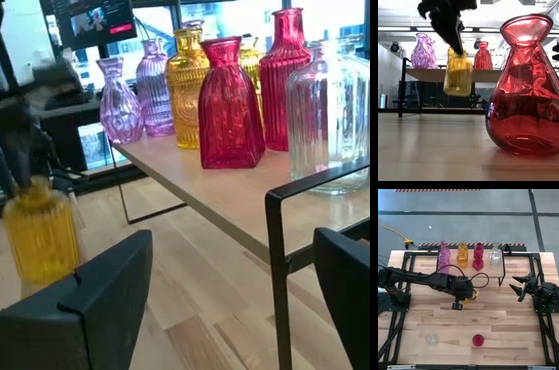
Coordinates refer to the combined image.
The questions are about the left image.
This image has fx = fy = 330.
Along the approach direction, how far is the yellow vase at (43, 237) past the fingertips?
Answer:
17.6 centimetres
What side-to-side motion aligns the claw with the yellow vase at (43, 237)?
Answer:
left 15.9 centimetres
